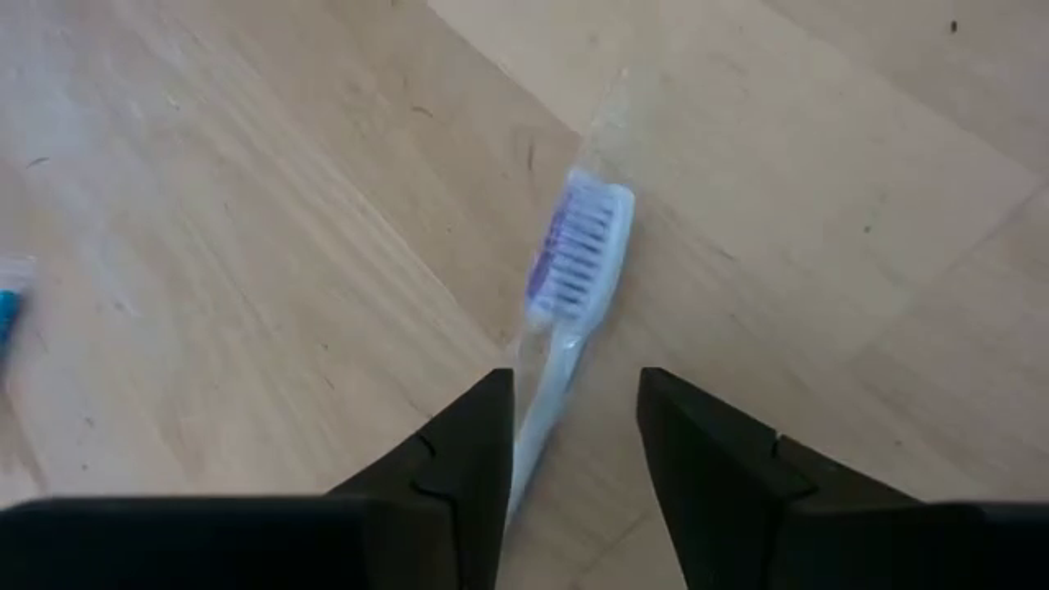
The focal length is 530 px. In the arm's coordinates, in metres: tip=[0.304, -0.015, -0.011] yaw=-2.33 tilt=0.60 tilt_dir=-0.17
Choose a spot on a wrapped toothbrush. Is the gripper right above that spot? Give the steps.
Wrapped toothbrush: at (564, 304)
Spot straight below the gripper: (578, 387)
Offset right in the picture ≈ -0.001 m
Offset up in the picture ≈ 0.016 m
Picture right, in the arm's axes = (cos(yaw), sin(yaw)) = (cos(-2.33), sin(-2.33)) = (-0.688, -0.725)
Picture up, in the arm's axes = (-sin(yaw), cos(yaw)) = (0.725, -0.688)
Move = offset right * picture right + offset up * picture up = -0.001 * (-0.688, -0.725) + 0.016 * (0.725, -0.688) = (0.012, -0.010) m
Target = tip + move = (0.304, -0.015) + (0.012, -0.010) = (0.316, -0.025) m
Length of the move = sqrt(0.012^2 + (-0.010)^2) = 0.016 m
Lined up (within 0.02 m)? 0.016 < 0.02, so yes
